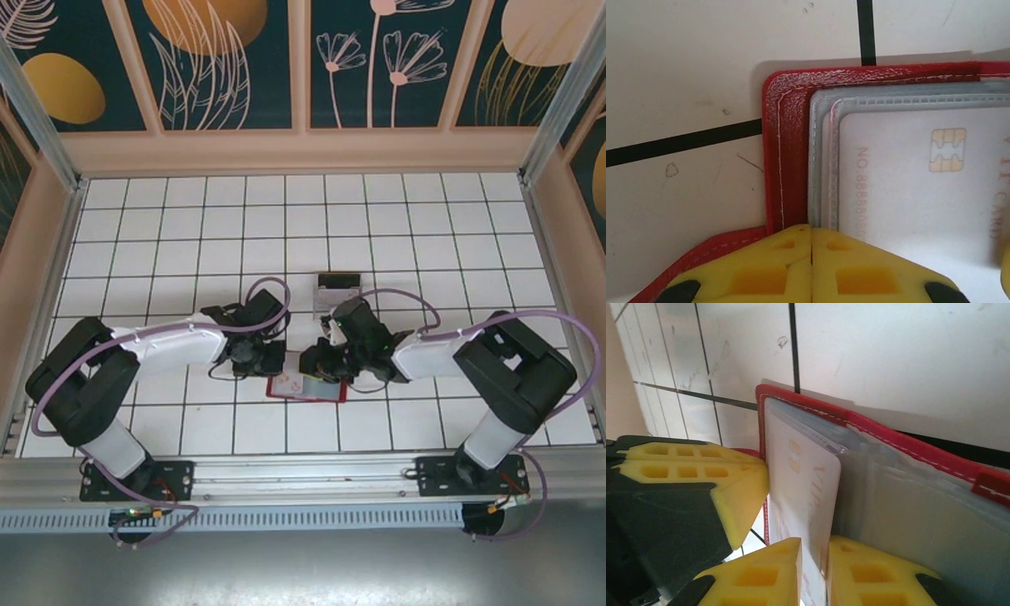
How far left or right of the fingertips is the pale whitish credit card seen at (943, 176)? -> Right by 33mm.
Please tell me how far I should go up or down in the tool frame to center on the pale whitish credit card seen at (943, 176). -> Up by 19mm.
